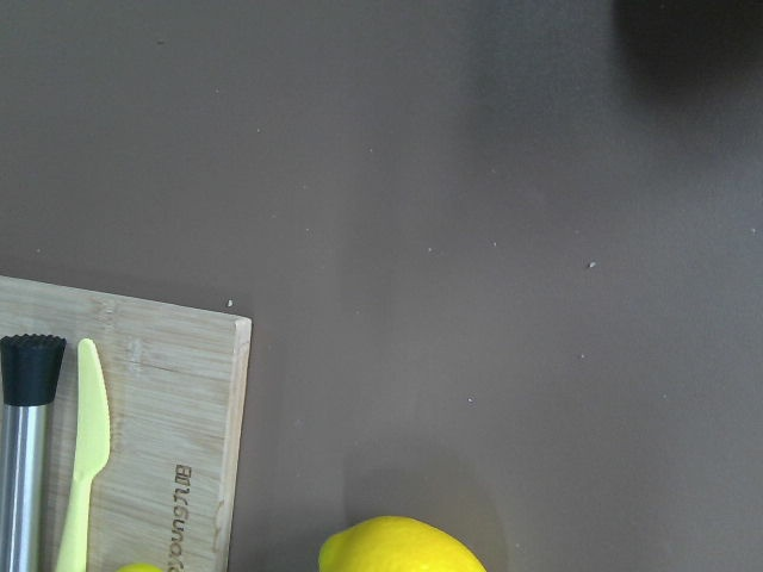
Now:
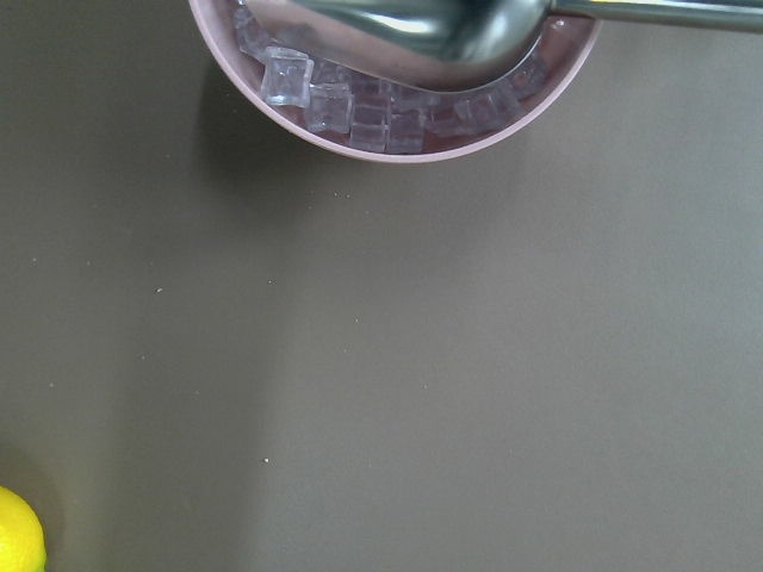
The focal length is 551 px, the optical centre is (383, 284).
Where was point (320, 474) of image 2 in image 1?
out of view
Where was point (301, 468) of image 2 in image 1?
out of view
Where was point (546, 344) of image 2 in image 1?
out of view
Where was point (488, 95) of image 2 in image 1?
out of view
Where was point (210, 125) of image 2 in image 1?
[632, 36]
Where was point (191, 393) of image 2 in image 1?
[655, 397]
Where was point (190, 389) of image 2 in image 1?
[652, 391]
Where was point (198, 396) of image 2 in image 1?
[665, 400]
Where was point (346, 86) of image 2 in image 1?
out of view
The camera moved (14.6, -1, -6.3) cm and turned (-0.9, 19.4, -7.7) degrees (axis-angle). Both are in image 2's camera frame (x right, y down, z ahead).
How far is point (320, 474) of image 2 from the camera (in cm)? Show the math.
Same point in image 1: out of view, so can't triangulate
Depth ≈ 34.9 cm
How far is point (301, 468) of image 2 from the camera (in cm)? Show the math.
Same point in image 1: out of view, so can't triangulate
Depth ≈ 34.8 cm
